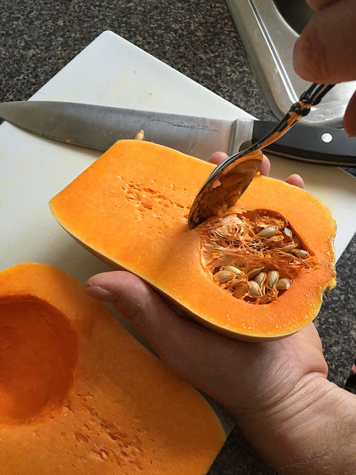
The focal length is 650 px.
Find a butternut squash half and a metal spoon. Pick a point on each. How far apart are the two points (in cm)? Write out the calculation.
Butternut squash half: at (212, 256), depth ~ 41.7 cm
Metal spoon: at (246, 162), depth ~ 40.3 cm
Gap across the image ~ 6.2 cm
Depth gap = 41.7 - 40.3 = 1.4 cm
Straight-line distance = sqrt(gap across the image**2 + depth gap**2) = sqrt(6.2**2 + 1.4**2) = 6.4 cm
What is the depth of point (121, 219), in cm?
42.1
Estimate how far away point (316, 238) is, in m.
0.419
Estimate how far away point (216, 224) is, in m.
0.426
